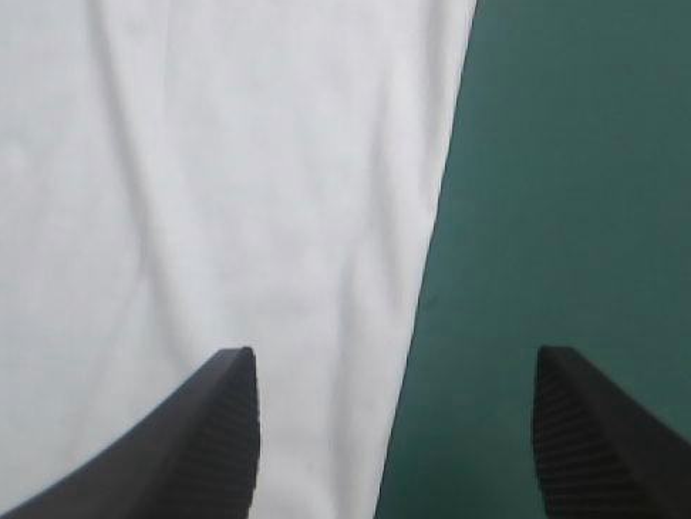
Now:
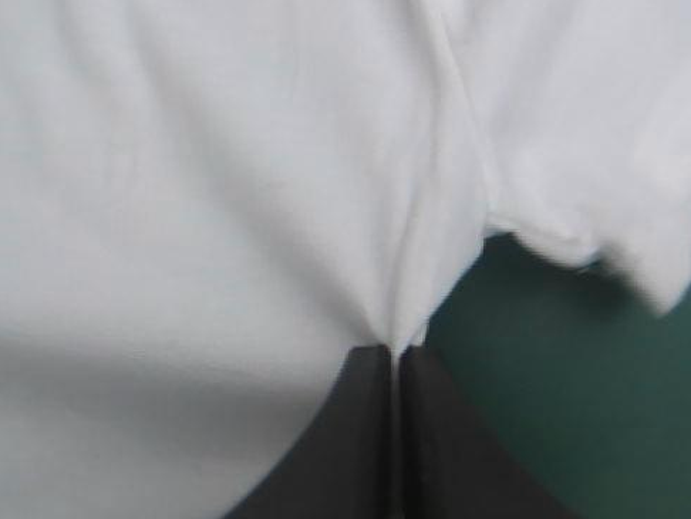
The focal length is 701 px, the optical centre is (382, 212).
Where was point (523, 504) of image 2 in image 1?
on the gripper
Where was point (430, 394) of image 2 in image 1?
on the gripper
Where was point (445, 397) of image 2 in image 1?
on the gripper
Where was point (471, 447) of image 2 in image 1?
on the gripper
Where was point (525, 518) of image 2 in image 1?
on the gripper
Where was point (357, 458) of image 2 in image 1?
on the gripper
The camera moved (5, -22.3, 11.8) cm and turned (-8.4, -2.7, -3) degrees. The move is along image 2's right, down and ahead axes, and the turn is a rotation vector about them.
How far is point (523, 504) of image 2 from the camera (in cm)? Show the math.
In image 1: it moves with the camera, so can't triangulate
Estimated depth ≈ 7.4 cm
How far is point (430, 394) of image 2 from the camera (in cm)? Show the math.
In image 1: it moves with the camera, so can't triangulate
Estimated depth ≈ 9.9 cm
